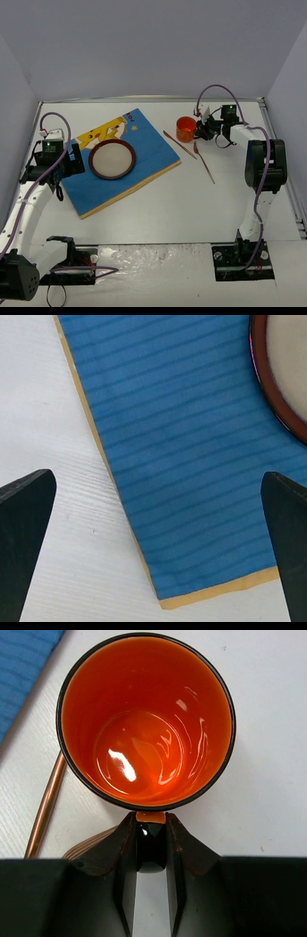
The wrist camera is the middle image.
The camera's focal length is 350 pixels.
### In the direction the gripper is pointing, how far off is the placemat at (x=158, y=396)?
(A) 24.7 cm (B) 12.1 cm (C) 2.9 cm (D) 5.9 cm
(B)

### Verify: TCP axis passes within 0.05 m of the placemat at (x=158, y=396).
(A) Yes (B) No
(B)

